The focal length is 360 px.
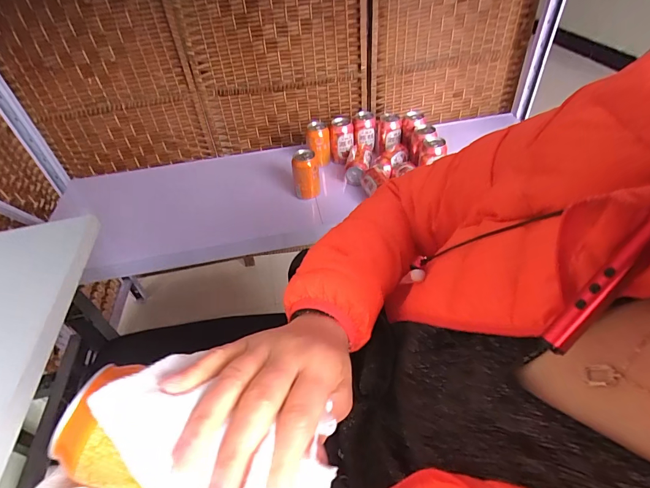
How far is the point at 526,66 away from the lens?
1.173 m

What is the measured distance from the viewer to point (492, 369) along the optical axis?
0.734 ft

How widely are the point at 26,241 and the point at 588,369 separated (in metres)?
0.704

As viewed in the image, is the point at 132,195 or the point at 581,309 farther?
the point at 132,195

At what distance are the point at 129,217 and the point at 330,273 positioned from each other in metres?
1.049

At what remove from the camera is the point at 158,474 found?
17.9 cm

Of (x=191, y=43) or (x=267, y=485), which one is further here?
(x=191, y=43)

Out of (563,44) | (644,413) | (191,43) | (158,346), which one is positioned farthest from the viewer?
(563,44)

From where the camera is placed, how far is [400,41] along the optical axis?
1112 mm

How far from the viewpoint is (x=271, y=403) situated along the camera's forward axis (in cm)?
19.8

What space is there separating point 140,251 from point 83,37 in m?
0.612

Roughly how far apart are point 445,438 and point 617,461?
3.95 inches

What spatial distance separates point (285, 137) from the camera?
4.040 ft

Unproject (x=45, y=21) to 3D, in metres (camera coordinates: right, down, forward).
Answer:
(-0.709, -0.563, 0.922)

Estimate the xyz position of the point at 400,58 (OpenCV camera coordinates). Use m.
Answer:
(0.237, -0.580, 1.139)

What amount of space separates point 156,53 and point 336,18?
1.697ft

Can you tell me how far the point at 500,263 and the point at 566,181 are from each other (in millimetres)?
62

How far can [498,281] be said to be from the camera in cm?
23.8

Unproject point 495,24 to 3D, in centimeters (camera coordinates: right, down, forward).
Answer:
(53.2, -68.4, 113.3)

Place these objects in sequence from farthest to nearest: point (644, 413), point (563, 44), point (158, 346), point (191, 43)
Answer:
point (563, 44), point (191, 43), point (158, 346), point (644, 413)

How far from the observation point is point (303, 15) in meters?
1.063

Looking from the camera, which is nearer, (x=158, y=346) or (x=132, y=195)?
(x=158, y=346)

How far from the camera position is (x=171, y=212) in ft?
3.828
